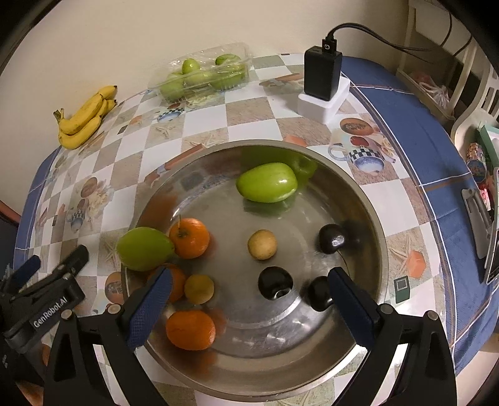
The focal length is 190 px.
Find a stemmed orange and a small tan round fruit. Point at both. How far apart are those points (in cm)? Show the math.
Stemmed orange: at (189, 238), depth ≈ 15.4 cm
Small tan round fruit: at (262, 244), depth ≈ 15.2 cm
Offset in the image plane ≈ 6.1 cm
Depth offset = 15.4 − 15.2 = 0.2 cm
Total distance = √(offset in the image plane² + depth offset²) = √(6.1² + 0.2²) = 6.1 cm
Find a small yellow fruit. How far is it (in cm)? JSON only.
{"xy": [199, 289], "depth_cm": 14.6}
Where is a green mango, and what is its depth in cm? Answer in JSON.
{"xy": [144, 248], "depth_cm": 13.4}
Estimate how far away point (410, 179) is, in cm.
17.3
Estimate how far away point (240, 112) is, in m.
0.25
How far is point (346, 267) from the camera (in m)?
0.15
